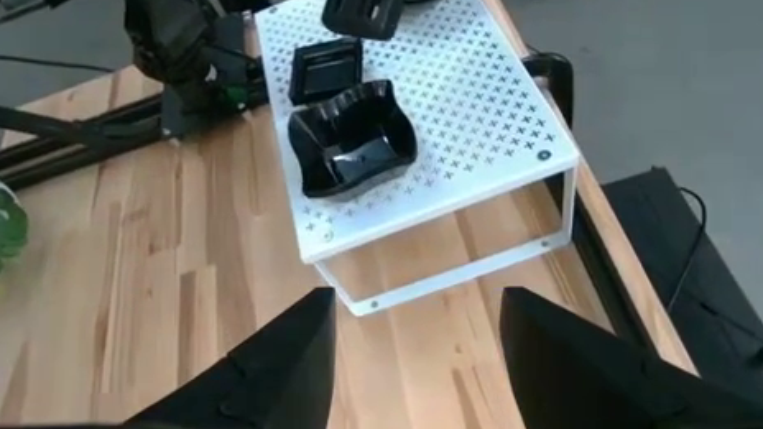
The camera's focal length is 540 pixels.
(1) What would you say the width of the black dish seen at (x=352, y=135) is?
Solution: The estimated width of the black dish seen at (x=352, y=135) is 87 millimeters.
